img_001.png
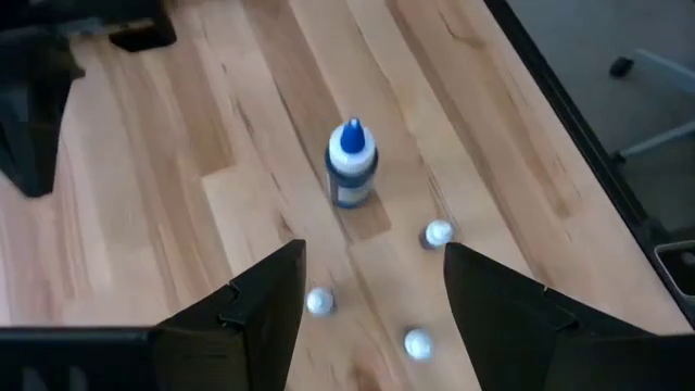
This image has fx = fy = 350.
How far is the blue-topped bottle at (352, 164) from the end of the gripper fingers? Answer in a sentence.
The blue-topped bottle at (352, 164) is located 102mm from the end effector's fingertips.
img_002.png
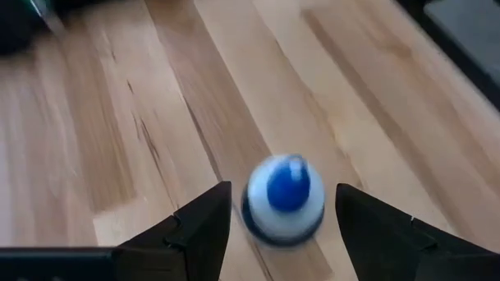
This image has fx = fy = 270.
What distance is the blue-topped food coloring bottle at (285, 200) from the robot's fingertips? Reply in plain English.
Distance from the fingertips to the blue-topped food coloring bottle at (285, 200): 30mm.
